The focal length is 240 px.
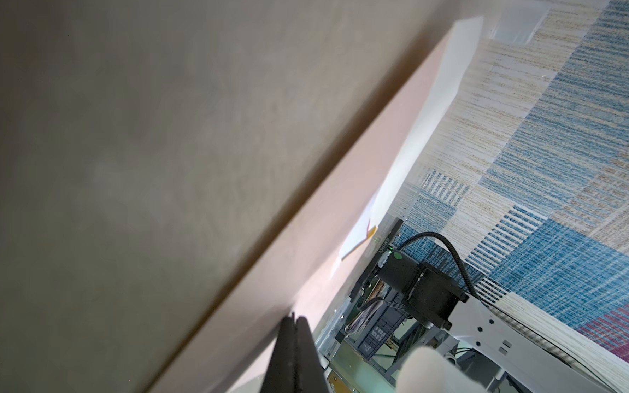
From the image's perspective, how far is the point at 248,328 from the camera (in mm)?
69

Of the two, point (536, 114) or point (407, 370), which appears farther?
point (536, 114)

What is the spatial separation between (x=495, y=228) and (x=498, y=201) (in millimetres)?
70

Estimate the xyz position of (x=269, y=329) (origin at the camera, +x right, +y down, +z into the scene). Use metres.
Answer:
(-0.018, 0.048, 0.092)

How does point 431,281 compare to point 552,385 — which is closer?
point 552,385

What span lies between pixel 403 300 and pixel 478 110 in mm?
431

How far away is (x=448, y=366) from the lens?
8.6cm

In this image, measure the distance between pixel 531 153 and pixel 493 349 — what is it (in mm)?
402

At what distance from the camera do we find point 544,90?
488mm

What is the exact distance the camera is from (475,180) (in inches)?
24.30

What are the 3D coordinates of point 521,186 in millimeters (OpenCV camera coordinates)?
(458, -21, 570)

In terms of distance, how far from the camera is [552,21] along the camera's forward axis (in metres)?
0.449

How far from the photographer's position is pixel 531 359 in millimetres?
324

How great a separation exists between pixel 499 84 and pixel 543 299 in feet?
1.647

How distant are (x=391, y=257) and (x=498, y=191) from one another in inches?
13.84

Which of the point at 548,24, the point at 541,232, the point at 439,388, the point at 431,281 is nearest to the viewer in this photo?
the point at 439,388

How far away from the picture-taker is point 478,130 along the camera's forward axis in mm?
573

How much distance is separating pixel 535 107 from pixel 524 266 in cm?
35.8

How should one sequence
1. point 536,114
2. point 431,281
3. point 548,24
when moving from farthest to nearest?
point 536,114 → point 548,24 → point 431,281

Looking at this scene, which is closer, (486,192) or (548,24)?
(548,24)

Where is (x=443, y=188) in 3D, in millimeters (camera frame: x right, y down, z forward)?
(343, -22, 671)

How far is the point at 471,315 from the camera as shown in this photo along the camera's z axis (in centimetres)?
36.0

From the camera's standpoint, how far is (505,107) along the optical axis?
531 mm
